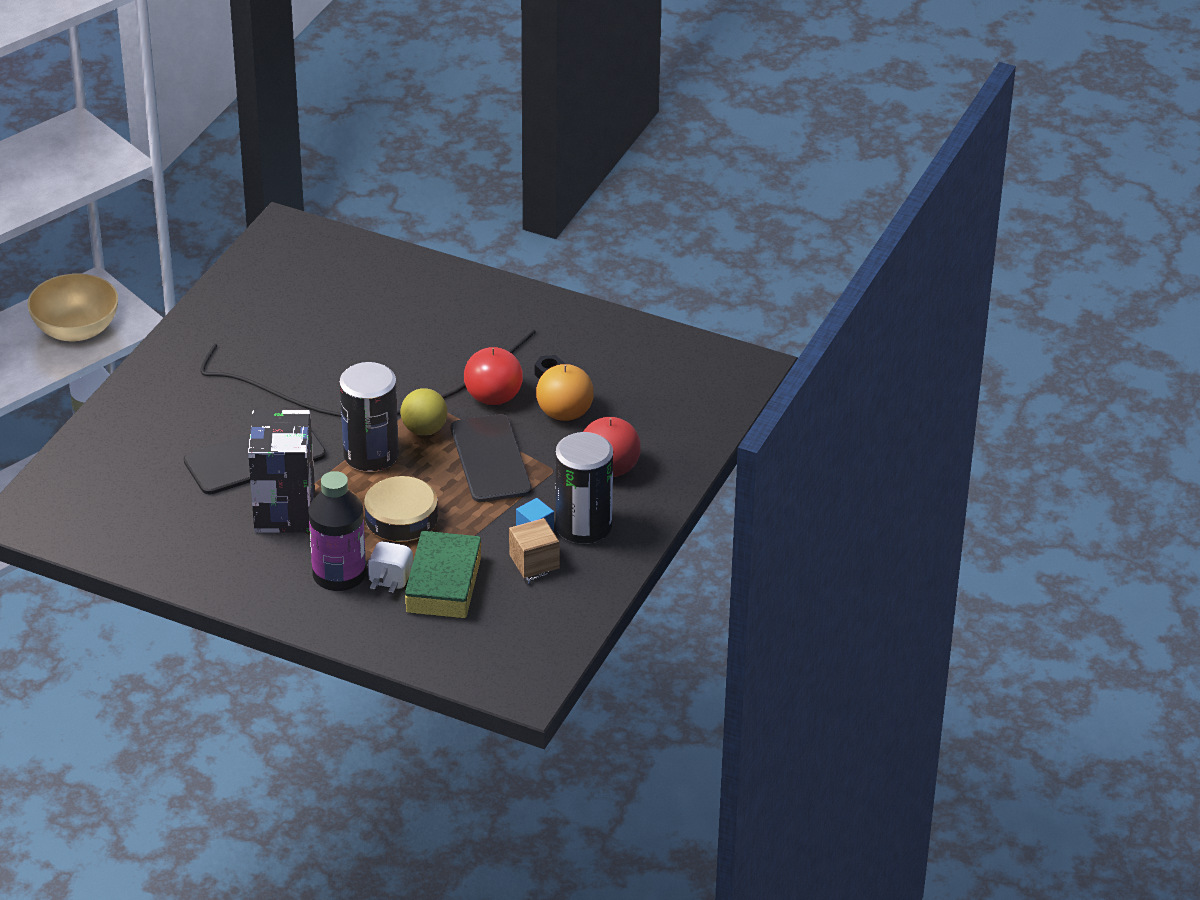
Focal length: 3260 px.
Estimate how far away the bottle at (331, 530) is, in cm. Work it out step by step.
Actual span ≈ 6.0 cm
Endpoints: (310, 532), (363, 529)
Apparent span = sqrt((363 - 310)^2 + (532 - 529)^2) = 53 px
Distance = focal length * actual span / apparent span = 3260 * 6.0 / 53 = 369.1 cm
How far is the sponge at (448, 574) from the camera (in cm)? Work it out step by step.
Actual span ≈ 7.5 cm
Endpoints: (412, 566), (474, 581)
Apparent span = sqrt((474 - 412)^2 + (581 - 566)^2) = 64 px
Distance = focal length * actual span / apparent span = 3260 * 7.5 / 64 = 382.0 cm
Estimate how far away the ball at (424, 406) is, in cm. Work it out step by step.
Actual span ≈ 5.6 cm
Endpoints: (424, 388), (424, 435)
Apparent span = 435 - 388 = 47 px
Distance = focal length * actual span / apparent span = 3260 * 5.6 / 47 = 388.4 cm
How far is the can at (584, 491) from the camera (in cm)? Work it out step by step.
Actual span ≈ 13.2 cm
Endpoints: (584, 432), (584, 543)
Apparent span = 543 - 432 = 111 px
Distance = focal length * actual span / apparent span = 3260 * 13.2 / 111 = 387.7 cm
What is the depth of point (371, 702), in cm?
486.0
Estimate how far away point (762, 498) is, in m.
3.222
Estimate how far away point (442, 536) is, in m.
3.751
